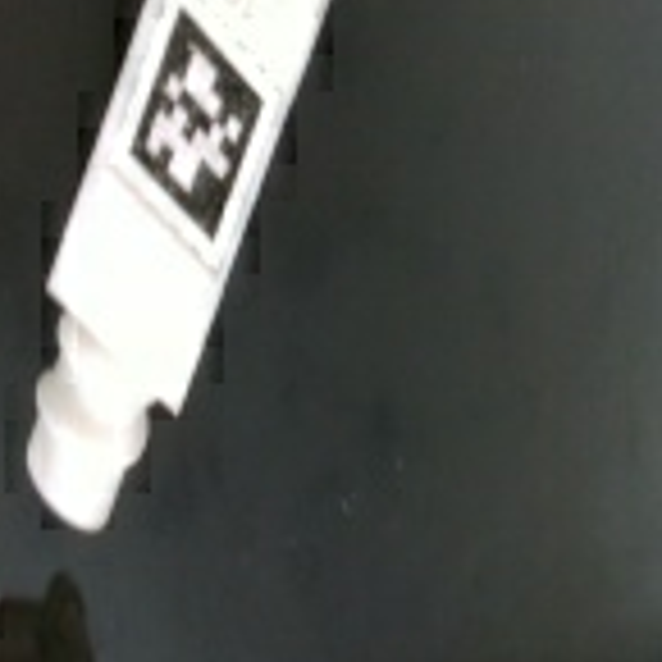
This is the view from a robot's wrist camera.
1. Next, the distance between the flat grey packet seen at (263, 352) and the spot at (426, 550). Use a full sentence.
I can't answer that: there isn't a flat grey packet in the photo.
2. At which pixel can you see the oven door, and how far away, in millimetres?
The camera can't see the oven door from here.
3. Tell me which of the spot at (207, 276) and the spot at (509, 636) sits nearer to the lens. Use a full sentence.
For the spot at (207, 276) versus the spot at (509, 636), closer to the camera is the spot at (207, 276).
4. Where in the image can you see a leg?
(189, 152)
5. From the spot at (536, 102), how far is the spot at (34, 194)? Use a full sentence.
A straight line from the spot at (536, 102) to the spot at (34, 194) would be 123 millimeters long.
